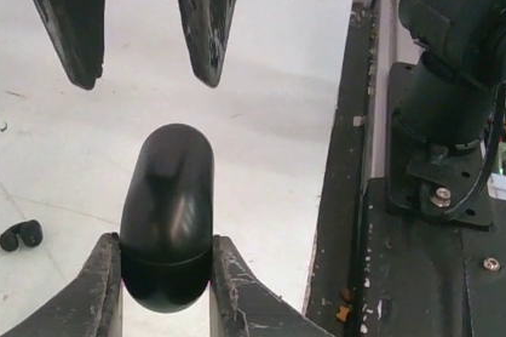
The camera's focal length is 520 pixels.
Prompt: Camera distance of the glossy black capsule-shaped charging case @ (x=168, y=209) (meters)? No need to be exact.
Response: Approximately 0.13 meters.

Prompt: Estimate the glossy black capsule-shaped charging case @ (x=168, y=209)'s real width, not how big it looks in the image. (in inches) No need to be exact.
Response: 1 inch, roughly.

